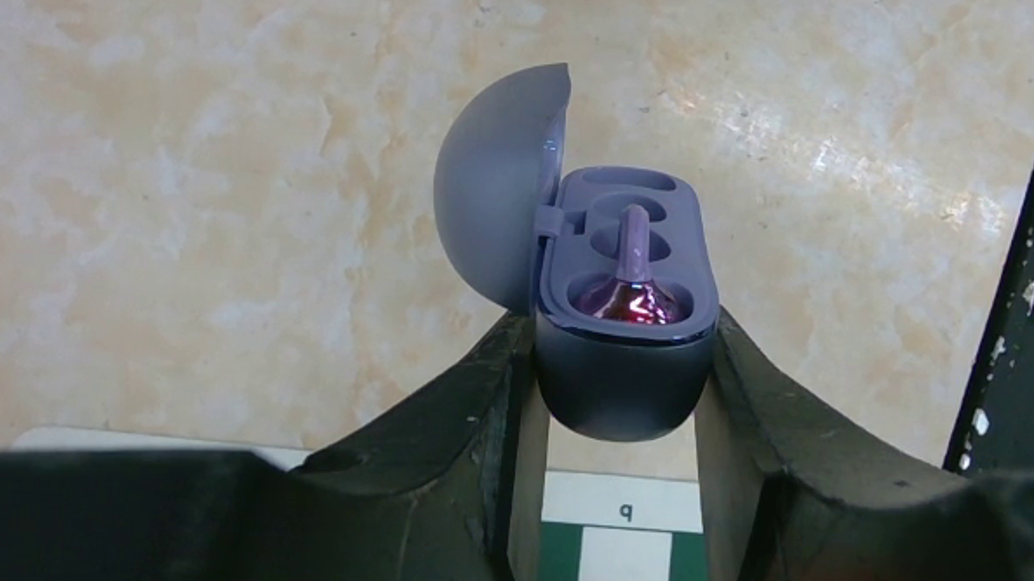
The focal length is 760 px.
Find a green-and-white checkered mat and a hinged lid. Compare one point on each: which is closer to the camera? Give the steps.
Green-and-white checkered mat: at (622, 566), depth ≈ 31.1 cm
Hinged lid: at (496, 183), depth ≈ 10.6 cm
Compare the depths: 10.6 < 31.1
Answer: hinged lid
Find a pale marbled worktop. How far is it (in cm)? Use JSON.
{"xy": [131, 157], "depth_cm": 33.5}
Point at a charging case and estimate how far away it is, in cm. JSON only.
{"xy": [622, 397], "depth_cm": 10.7}
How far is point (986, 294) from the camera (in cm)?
33.7
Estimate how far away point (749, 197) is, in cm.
34.1
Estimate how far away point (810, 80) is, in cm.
35.1
